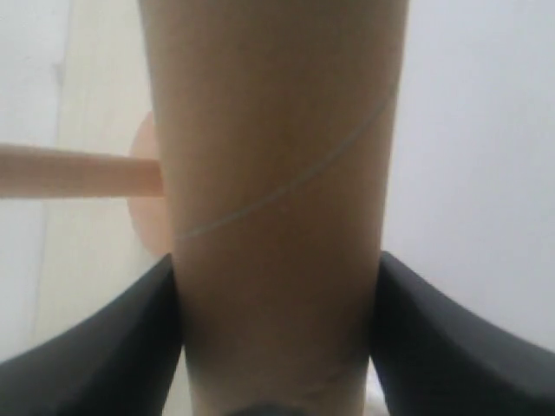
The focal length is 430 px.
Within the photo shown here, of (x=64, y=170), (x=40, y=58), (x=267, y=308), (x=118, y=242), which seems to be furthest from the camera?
(x=40, y=58)

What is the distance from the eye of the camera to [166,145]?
8.7cm

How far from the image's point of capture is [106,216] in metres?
0.401

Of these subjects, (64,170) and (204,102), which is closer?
(204,102)

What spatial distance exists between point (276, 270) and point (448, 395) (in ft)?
0.121

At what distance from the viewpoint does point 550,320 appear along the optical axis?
18.5 centimetres

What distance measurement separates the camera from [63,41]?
454mm

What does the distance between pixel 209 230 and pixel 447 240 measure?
0.159 m

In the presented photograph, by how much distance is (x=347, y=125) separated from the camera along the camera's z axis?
0.080 metres

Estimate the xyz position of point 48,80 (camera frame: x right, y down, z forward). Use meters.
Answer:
(-0.237, -0.113, 0.449)

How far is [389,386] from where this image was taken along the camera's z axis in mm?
99

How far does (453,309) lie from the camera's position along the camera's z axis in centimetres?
8.5

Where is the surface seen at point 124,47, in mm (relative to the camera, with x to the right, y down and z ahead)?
(-138, -129, 392)

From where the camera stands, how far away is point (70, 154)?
0.234 metres

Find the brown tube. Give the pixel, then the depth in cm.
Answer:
(277, 156), 7.9 cm

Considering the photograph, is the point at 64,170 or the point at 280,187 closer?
the point at 280,187

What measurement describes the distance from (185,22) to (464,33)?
179 millimetres

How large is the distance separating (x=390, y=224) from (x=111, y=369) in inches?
7.37
